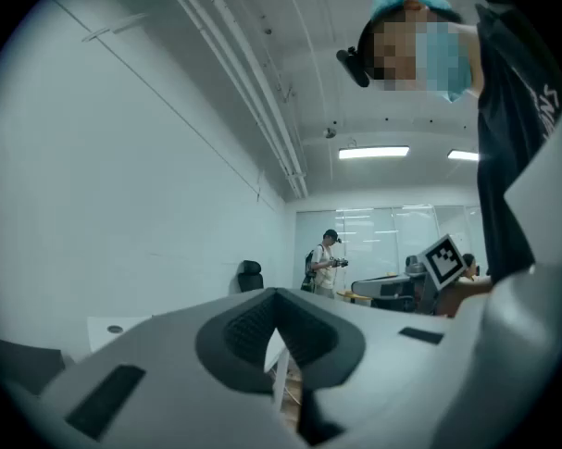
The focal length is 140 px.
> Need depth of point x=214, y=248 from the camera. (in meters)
1.25 meters
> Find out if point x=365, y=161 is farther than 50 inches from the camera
yes
